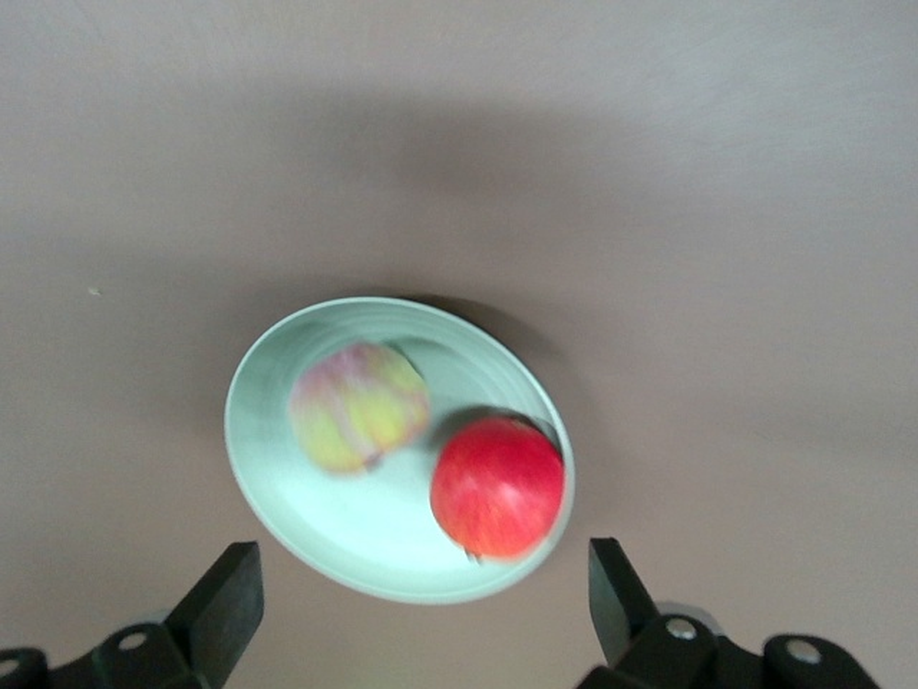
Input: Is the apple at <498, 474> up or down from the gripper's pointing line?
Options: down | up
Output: down
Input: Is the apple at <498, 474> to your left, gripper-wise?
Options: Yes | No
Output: No
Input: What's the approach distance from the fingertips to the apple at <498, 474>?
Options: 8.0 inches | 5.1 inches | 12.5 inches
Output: 5.1 inches
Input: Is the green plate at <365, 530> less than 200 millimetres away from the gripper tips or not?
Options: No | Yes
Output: No
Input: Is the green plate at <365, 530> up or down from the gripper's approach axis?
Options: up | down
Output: down
